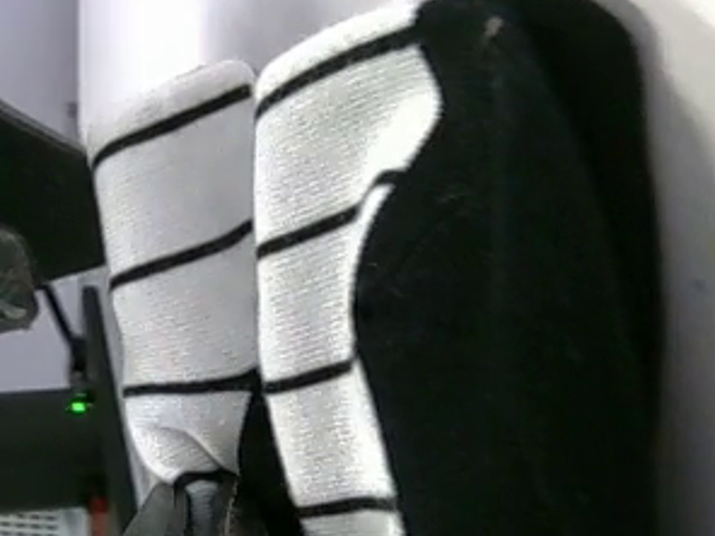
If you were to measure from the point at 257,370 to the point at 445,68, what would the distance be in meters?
0.06

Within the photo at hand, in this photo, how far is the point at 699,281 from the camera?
76mm

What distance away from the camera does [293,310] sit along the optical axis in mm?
112

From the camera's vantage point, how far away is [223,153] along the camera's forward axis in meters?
0.14

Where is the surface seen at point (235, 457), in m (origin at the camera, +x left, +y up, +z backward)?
(0.017, -0.027, -0.132)

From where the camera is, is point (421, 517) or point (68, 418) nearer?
point (421, 517)

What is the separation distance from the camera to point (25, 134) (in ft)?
0.62

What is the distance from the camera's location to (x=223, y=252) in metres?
0.13

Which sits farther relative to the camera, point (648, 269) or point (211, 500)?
point (211, 500)

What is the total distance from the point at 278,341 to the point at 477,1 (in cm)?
4.5

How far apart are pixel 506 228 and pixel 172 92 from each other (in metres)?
0.07

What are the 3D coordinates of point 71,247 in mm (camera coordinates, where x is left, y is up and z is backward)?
(59, 4, -191)

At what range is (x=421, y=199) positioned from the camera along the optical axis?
0.09 meters

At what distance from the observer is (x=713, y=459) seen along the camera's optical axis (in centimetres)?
7.5

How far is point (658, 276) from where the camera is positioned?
8.1cm

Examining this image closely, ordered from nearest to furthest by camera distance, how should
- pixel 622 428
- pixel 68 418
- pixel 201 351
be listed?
pixel 622 428
pixel 201 351
pixel 68 418

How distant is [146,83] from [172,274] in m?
0.21

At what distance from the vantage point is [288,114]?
109 mm

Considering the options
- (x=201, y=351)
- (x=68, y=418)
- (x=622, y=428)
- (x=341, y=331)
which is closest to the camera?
(x=622, y=428)

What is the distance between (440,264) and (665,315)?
0.063 feet

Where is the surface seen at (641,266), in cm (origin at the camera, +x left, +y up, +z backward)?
(-2.3, 0.0, -8.1)

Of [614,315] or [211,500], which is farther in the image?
[211,500]
